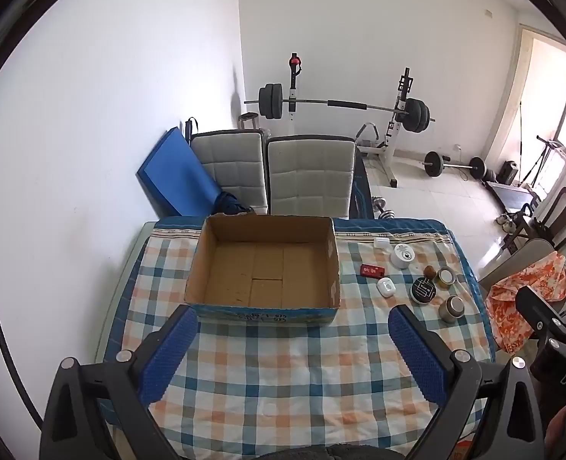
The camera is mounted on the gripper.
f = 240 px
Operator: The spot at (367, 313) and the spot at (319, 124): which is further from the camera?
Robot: The spot at (319, 124) is farther.
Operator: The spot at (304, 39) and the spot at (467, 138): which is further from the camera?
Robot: The spot at (467, 138) is farther.
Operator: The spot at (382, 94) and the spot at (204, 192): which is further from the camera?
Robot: The spot at (382, 94) is farther.
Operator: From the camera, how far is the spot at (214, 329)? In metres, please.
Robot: Approximately 0.5 metres.
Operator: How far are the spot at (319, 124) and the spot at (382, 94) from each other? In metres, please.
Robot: About 0.7 metres apart.
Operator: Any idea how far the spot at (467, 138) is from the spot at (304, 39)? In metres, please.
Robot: Around 2.2 metres, point to point.
